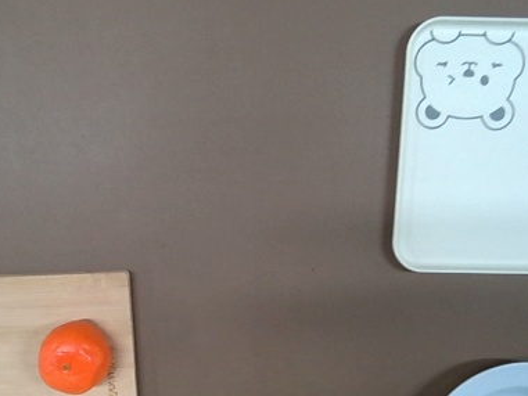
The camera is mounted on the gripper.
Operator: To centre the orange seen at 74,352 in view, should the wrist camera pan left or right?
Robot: left
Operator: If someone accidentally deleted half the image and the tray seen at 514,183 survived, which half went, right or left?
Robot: left
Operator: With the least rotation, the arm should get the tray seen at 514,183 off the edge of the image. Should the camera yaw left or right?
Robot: left
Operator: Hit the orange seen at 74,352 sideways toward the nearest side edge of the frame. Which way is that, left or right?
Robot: left
